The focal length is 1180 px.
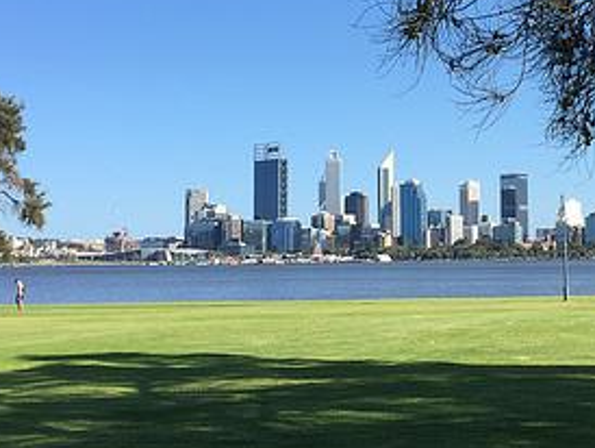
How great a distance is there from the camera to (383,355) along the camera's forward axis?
19.5 meters

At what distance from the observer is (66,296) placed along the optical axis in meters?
81.8

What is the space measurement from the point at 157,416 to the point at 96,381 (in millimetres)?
3924

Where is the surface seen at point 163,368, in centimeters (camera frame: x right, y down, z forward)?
(-196, 214, 1821)

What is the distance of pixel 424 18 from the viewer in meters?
5.79

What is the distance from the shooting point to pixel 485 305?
38.1 m

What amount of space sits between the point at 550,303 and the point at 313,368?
935 inches

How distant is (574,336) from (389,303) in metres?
20.8

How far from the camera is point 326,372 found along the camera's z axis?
55.3 feet

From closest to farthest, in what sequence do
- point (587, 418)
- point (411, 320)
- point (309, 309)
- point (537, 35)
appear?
point (537, 35) → point (587, 418) → point (411, 320) → point (309, 309)

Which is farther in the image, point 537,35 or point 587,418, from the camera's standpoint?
point 587,418

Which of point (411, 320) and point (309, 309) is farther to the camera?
point (309, 309)

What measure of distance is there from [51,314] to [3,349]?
62.4ft

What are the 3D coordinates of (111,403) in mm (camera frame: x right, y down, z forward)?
(-2116, 2061, 14220)

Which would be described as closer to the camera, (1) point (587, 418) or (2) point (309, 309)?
(1) point (587, 418)

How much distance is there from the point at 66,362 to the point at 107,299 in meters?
54.0

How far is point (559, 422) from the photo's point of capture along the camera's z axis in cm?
1155

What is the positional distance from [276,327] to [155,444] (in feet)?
55.3

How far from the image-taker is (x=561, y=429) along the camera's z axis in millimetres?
11153

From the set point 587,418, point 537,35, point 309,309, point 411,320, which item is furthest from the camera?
point 309,309

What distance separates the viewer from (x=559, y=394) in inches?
541

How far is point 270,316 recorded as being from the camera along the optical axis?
33.5 m

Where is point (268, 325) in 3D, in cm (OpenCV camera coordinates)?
(-66, 241, 2878)
